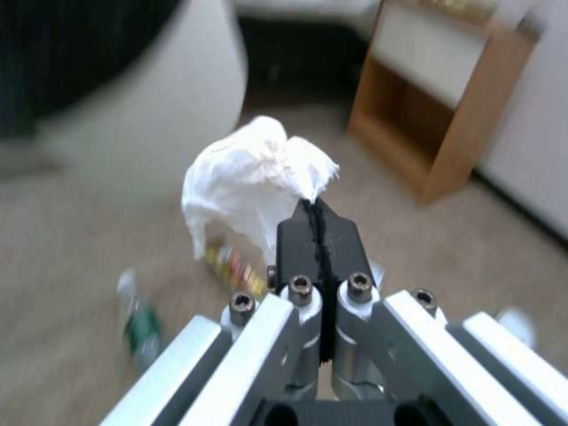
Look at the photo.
* **nearest pick (the spot at (323,143), the spot at (22,244)):** The spot at (22,244)
* **distance from camera to the spot at (515,118):** 1027 millimetres
* **d(the spot at (139,225), the spot at (91,300)):** 191 millimetres
